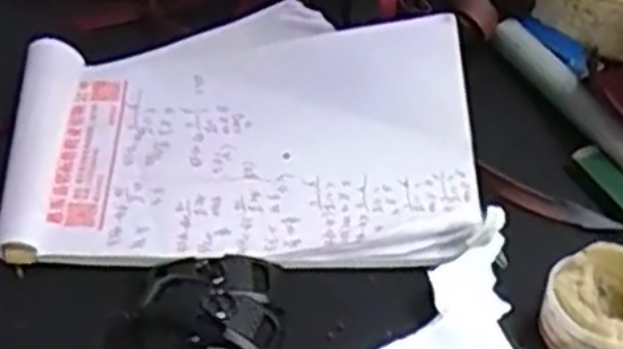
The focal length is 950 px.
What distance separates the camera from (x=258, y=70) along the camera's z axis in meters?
0.49

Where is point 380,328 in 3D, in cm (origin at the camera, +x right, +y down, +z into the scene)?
(2.9, 6.6, 40.2)

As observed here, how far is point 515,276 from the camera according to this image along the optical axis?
421mm

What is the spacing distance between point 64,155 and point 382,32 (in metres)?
0.17

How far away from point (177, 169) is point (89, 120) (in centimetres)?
5.6

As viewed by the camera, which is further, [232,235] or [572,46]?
[572,46]

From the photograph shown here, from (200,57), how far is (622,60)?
240mm

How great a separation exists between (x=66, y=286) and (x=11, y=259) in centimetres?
2.7

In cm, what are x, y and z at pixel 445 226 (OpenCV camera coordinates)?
(6.1, 2.4, 42.9)

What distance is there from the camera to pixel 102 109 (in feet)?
1.60

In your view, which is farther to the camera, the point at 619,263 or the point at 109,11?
the point at 109,11

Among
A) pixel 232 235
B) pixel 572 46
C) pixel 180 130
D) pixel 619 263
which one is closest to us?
pixel 619 263

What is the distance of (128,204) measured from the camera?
44.6cm

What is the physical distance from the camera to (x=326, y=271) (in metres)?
0.43

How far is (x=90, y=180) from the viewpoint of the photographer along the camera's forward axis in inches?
17.89

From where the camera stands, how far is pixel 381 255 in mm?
426

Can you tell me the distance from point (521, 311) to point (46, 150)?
0.23m

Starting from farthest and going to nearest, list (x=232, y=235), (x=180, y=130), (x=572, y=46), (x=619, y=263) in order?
1. (x=572, y=46)
2. (x=180, y=130)
3. (x=232, y=235)
4. (x=619, y=263)

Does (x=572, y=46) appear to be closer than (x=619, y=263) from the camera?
No

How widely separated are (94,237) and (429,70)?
6.94 inches

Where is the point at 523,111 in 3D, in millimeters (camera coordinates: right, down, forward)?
(124, -37, 549)

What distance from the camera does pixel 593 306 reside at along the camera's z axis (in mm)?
385

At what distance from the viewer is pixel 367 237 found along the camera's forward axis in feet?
1.42
